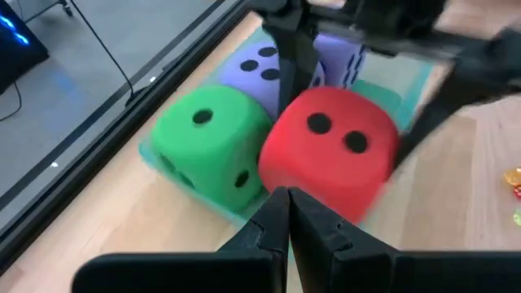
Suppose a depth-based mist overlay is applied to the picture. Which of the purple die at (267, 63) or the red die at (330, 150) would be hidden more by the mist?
The purple die.

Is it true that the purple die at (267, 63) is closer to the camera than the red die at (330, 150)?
No.

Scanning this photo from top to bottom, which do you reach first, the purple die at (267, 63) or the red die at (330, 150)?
The purple die.

